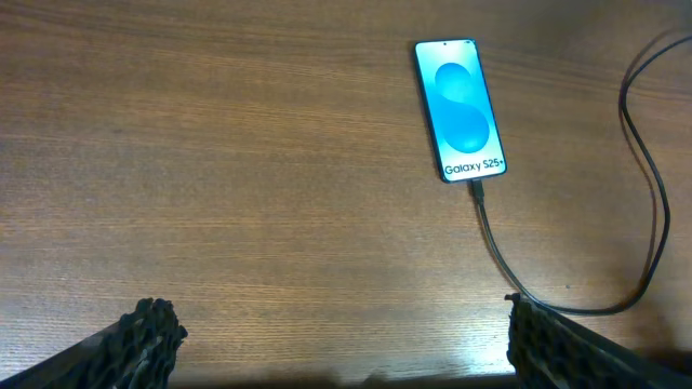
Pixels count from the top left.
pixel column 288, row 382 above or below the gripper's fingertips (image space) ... below
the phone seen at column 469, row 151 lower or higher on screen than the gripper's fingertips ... higher
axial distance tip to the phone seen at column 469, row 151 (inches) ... 11
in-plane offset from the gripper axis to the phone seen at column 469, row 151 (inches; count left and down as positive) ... [-5, 2]
